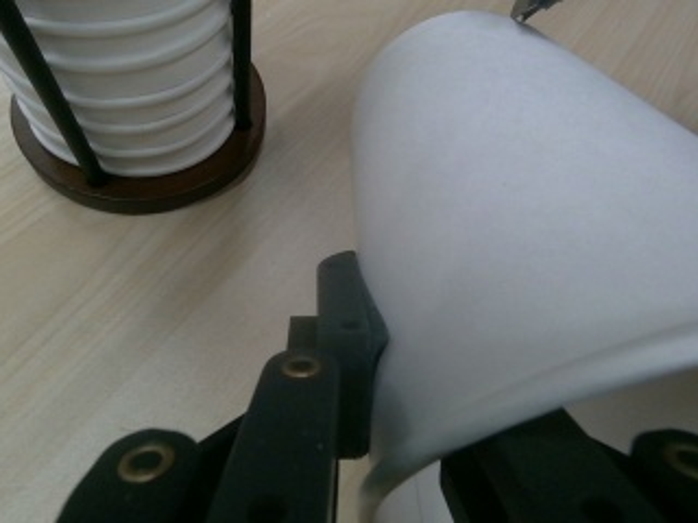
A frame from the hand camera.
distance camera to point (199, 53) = 15.3 cm
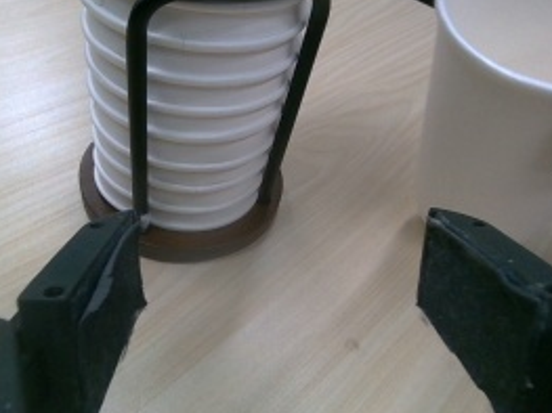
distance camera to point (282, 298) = 21.3 cm
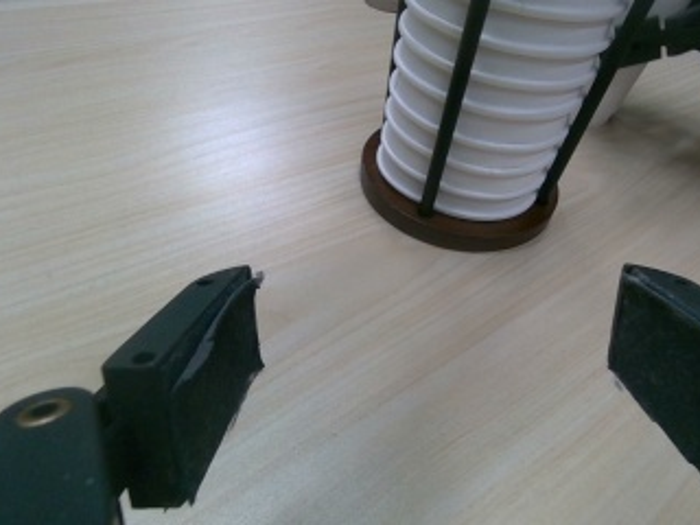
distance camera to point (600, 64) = 18.3 cm
